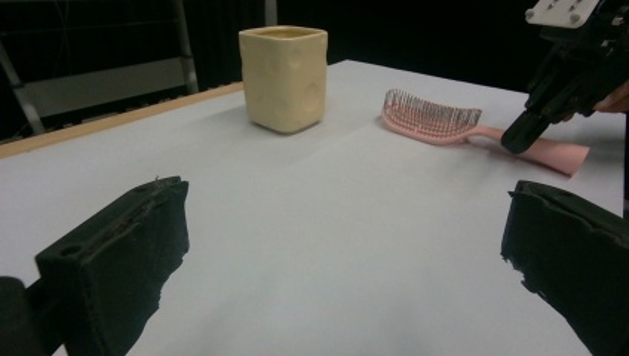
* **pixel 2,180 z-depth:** 30 cm
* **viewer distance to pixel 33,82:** 135 cm
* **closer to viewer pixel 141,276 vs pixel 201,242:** Pixel 141,276
